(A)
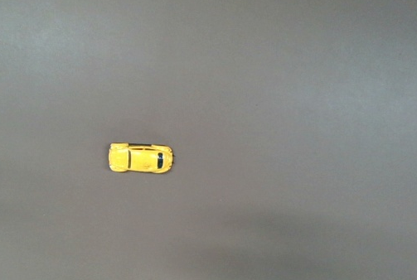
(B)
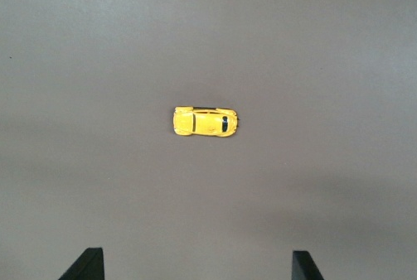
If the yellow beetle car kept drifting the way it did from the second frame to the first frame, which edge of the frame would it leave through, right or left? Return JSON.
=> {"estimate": "left"}
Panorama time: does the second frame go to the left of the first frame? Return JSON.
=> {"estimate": "yes"}
